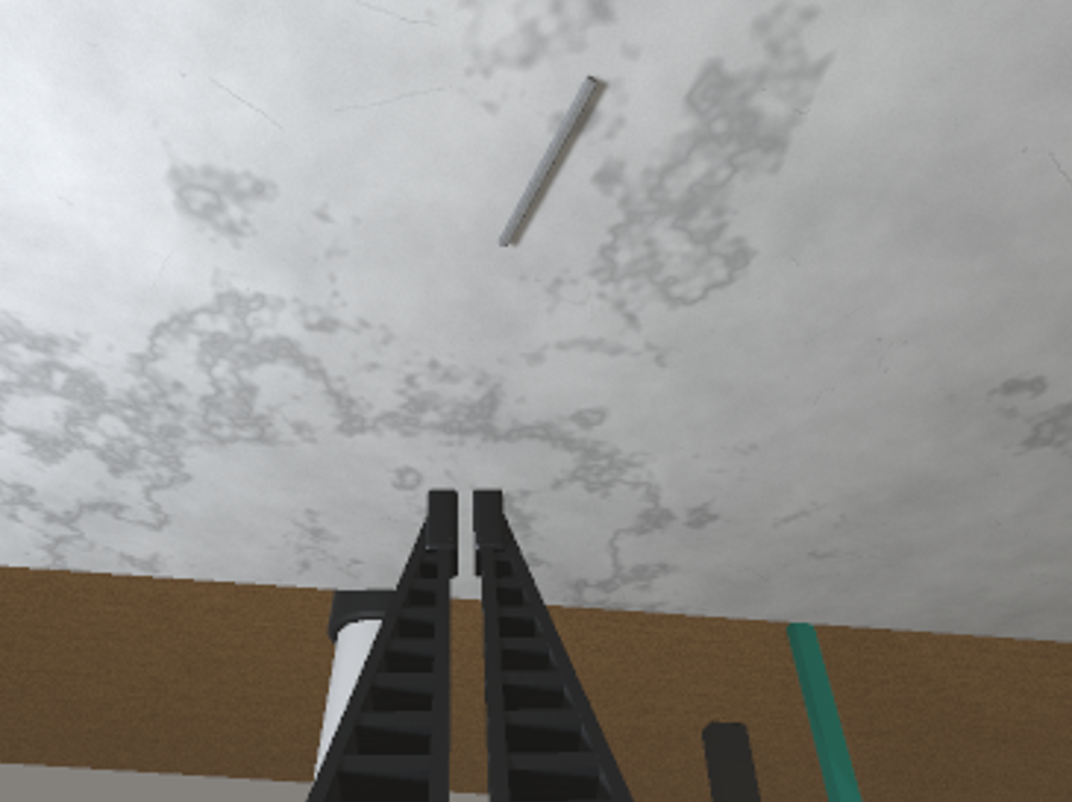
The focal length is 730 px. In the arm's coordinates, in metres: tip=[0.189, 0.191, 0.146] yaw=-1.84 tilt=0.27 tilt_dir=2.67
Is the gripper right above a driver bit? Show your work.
Driver bit: at (547, 160)
Where the gripper would land: (486, 96)
Gap right in the image ≈ 0.021 m
Gap up in the image ≈ -0.020 m
Image right, in the arm's axes = (cos(yaw), sin(yaw)) = (cos(-1.84), sin(-1.84)) = (-0.266, -0.964)
Image up, in the arm's axes = (-sin(yaw), cos(yaw)) = (0.964, -0.266)
Move = gap right * image right + gap up * image up = 0.021 * (-0.266, -0.964) + (-0.020) * (0.964, -0.266) = (-0.025, -0.015) m
New position = tip + move = (0.189, 0.191) + (-0.025, -0.015) = (0.164, 0.176) m
Length of the move = sqrt((-0.025)^2 + (-0.015)^2) = 0.029 m
Lined up (within 0.02 m)? 0.029 >= 0.02, so no
